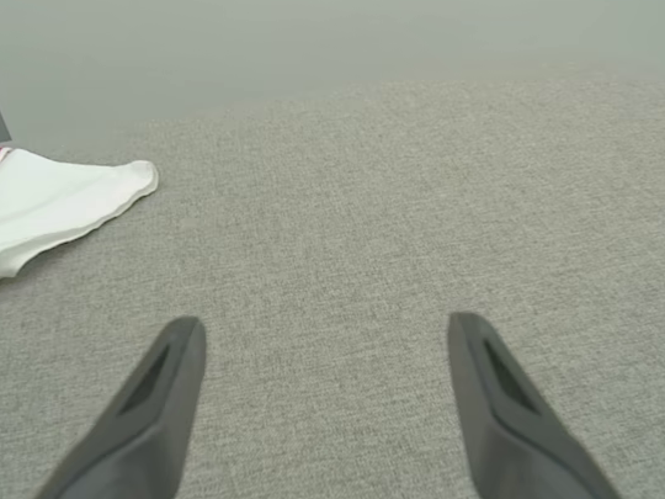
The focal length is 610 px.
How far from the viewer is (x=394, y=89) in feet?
1.452

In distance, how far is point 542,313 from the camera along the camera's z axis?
0.236 m

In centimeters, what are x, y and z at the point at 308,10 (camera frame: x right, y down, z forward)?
(-2.8, -27.2, 70.9)

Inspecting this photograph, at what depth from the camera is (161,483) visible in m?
0.081

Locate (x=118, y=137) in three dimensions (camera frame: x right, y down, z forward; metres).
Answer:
(-0.143, -0.075, 0.405)

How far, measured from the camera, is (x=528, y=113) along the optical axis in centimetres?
38.4

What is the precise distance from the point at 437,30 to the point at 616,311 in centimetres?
59.4

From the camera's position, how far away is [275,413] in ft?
0.660

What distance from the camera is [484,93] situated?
1.379 ft

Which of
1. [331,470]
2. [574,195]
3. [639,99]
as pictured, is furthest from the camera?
[639,99]

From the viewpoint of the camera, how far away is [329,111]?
410 millimetres

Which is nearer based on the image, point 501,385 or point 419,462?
point 501,385

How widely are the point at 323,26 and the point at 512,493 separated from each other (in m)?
0.709

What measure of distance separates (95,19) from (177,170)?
42.2 cm

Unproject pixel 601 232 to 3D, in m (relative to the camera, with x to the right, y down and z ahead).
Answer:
(0.119, -0.007, 0.276)

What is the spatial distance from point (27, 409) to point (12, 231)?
0.360ft

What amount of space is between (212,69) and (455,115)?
16.53 inches

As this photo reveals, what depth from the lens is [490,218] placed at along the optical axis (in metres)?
0.286

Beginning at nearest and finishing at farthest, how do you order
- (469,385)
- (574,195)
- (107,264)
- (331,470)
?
1. (469,385)
2. (331,470)
3. (107,264)
4. (574,195)

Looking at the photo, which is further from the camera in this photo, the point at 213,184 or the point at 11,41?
the point at 11,41

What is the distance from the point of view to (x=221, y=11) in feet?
2.266

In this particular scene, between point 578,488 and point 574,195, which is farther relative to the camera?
point 574,195

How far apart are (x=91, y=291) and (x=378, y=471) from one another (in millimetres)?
145
